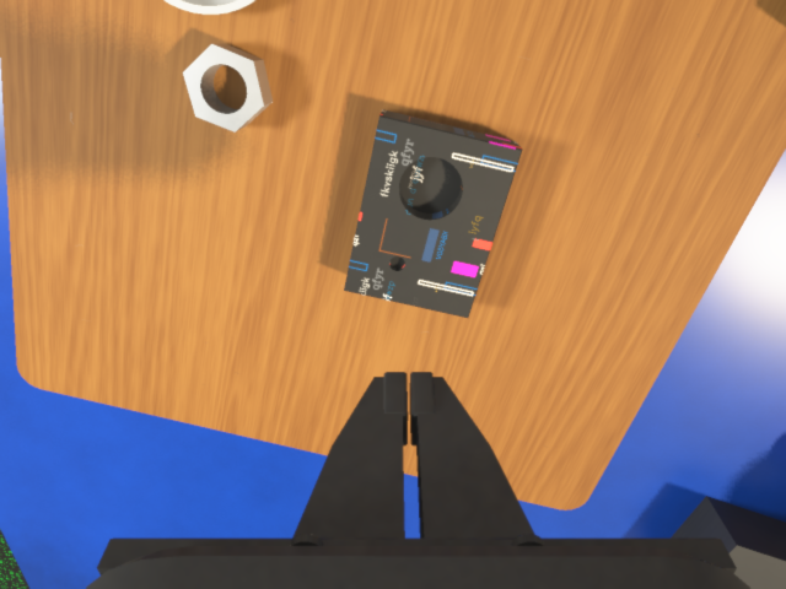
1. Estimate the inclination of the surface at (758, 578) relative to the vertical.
90°
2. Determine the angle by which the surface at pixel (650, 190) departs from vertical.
90°
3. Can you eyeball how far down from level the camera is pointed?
64°
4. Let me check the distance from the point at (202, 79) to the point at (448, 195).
3.9 in
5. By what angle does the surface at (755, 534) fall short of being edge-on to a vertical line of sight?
0°
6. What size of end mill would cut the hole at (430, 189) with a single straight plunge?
0.9 in
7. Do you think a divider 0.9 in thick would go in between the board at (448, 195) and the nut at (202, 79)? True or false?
true
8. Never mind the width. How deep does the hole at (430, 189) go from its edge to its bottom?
0.3 in
